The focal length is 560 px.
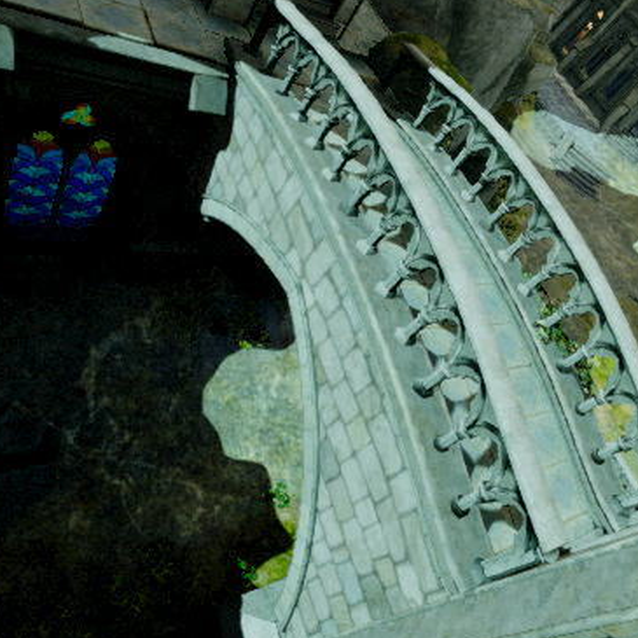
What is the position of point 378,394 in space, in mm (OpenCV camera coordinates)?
(750, 927, 7009)

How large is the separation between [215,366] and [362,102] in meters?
8.19

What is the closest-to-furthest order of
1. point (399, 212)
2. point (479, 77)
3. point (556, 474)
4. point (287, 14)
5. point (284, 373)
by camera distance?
point (399, 212)
point (556, 474)
point (287, 14)
point (284, 373)
point (479, 77)

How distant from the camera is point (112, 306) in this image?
12693mm

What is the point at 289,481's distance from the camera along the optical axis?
12761 mm

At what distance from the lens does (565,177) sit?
31.7 metres

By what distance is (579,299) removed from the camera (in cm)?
822

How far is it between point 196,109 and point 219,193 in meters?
1.59

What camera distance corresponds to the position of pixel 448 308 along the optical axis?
247 inches

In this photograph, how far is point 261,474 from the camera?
12.7 m

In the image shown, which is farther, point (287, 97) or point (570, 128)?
point (570, 128)

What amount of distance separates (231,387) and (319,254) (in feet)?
21.5

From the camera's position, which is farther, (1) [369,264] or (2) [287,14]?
(2) [287,14]

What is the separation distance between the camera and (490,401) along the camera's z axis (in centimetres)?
583

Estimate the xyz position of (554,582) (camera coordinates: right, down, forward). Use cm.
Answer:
(196, 218, 466)

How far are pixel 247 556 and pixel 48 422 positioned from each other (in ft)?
15.7

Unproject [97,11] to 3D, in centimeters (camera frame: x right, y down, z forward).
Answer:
(-346, -482, 869)

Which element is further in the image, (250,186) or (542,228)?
(250,186)

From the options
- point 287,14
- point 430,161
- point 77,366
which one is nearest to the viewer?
point 287,14

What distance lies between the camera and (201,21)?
1014 cm

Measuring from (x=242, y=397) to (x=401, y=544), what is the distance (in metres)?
7.42

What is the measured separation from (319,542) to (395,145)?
18.3 ft

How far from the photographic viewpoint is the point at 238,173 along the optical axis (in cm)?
976
